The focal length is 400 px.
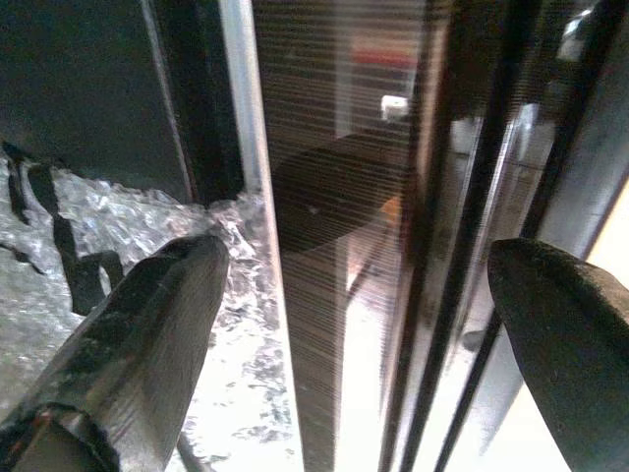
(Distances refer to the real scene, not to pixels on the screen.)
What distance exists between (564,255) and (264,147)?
0.07 meters

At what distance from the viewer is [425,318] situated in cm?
13.0

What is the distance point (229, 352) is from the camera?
0.473 ft

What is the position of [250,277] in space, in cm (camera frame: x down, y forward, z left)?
(1.4, 12.1, 2.0)

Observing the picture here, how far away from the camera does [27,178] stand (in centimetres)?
11.8

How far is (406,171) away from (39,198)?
0.361 ft

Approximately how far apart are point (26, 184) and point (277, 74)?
0.09 m

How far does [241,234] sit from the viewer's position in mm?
110

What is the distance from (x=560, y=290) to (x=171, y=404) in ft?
0.23

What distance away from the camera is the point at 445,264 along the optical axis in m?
0.12

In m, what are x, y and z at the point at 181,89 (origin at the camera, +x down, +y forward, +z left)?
(-0.031, 0.087, 0.030)

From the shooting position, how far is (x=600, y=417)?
63 millimetres

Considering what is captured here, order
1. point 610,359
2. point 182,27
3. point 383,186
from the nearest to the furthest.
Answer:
point 610,359 < point 182,27 < point 383,186

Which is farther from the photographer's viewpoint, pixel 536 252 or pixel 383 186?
pixel 383 186

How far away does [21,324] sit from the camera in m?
0.16

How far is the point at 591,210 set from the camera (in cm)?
9.9

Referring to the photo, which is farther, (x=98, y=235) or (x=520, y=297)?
(x=98, y=235)

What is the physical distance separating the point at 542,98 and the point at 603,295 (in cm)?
4.6

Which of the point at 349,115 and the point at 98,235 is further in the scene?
the point at 98,235

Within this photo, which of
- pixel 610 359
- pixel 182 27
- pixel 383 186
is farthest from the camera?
pixel 383 186

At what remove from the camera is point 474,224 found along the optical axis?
10.8 centimetres

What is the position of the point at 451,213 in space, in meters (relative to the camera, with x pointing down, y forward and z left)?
(-0.005, 0.108, -0.037)

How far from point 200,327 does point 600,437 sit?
2.84 inches
